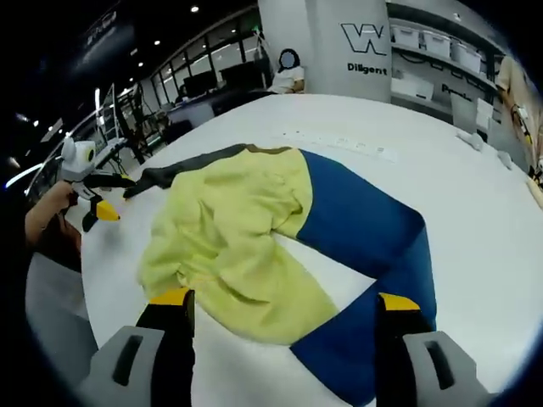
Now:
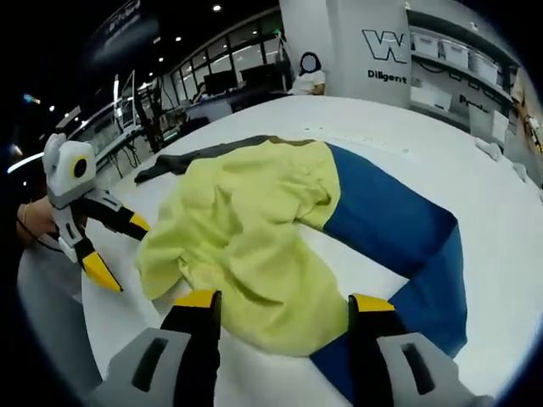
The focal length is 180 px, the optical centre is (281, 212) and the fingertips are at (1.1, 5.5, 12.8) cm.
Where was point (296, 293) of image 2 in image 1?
[280, 293]
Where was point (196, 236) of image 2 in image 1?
[189, 250]
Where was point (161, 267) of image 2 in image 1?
[163, 282]
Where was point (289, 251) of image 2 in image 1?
[270, 259]
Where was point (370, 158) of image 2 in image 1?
[344, 162]
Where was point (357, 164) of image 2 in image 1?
[330, 170]
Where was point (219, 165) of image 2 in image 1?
[201, 179]
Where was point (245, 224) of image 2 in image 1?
[229, 237]
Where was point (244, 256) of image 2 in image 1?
[232, 265]
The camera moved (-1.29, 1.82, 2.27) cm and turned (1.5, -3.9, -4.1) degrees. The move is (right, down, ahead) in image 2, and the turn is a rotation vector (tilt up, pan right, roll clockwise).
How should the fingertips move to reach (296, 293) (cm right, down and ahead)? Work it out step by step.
Same point in image 1: (280, 293)
Lens distortion: too large to triangulate
Depth by eye: about 12.9 cm
Right of the camera: about 1.2 cm
Down from the camera: about 6.2 cm
Offset = (right, down, depth) - fingertips = (1.2, 6.2, 12.9) - (1.1, 5.5, 12.8) = (0.1, 0.7, 0.1) cm
Between the fingers? yes
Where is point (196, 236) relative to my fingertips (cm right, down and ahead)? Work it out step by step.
Same point in image 1: (189, 250)
Lens distortion: too large to triangulate
Depth by eye: about 17.2 cm
Right of the camera: about -8.9 cm
Down from the camera: about 2.6 cm
Offset = (right, down, depth) - fingertips = (-8.9, 2.6, 17.2) - (1.1, 5.5, 12.8) = (-10.0, -2.9, 4.4) cm
Between the fingers? no
